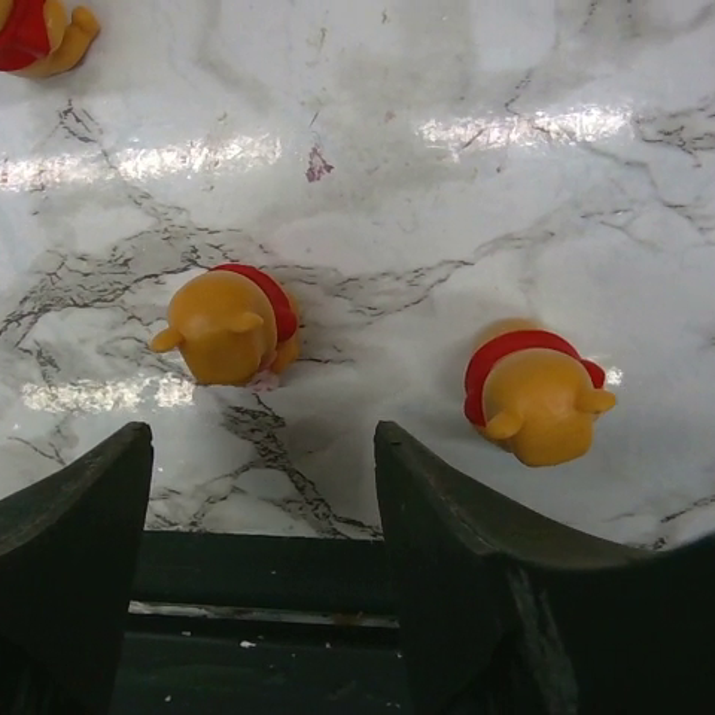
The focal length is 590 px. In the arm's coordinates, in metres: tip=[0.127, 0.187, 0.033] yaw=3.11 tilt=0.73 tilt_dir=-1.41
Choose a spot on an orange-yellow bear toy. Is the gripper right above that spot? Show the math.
Orange-yellow bear toy: pixel (24, 37)
Going straight down, the gripper lands at: (278, 415)
Gap right in the image ≈ -0.055 m
Gap up in the image ≈ 0.097 m
Image right, in the arm's axes = (cos(yaw), sin(yaw)) = (cos(3.11), sin(3.11)) = (-1.000, 0.032)
Image up, in the arm's axes = (-sin(yaw), cos(yaw)) = (-0.032, -1.000)
Move = gap right * image right + gap up * image up = -0.055 * (-1.000, 0.032) + 0.097 * (-0.032, -1.000) = (0.052, -0.099) m
Target = tip + move = (0.127, 0.187) + (0.052, -0.099) = (0.179, 0.088) m
Distance to move = sqrt(0.052^2 + (-0.099)^2) = 0.112 m
Lined up (within 0.02 m)? 0.112 >= 0.02, so no
